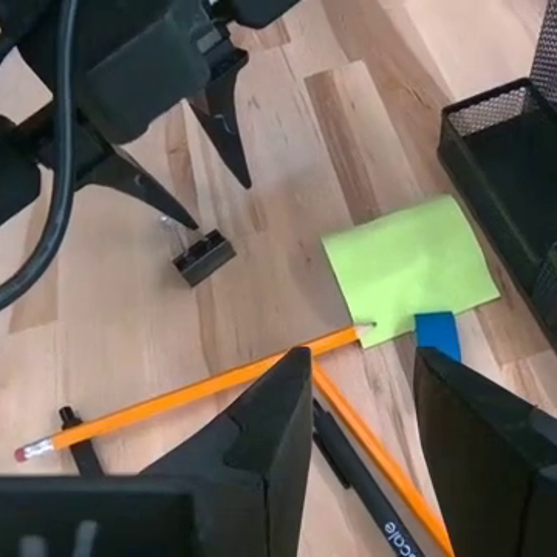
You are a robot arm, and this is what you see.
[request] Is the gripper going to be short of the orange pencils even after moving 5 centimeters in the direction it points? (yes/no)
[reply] Yes.
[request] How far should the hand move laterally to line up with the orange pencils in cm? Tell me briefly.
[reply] 7.9 centimeters left, more or less.
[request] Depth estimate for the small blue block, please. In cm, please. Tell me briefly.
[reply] Depth: 24.8 centimeters.
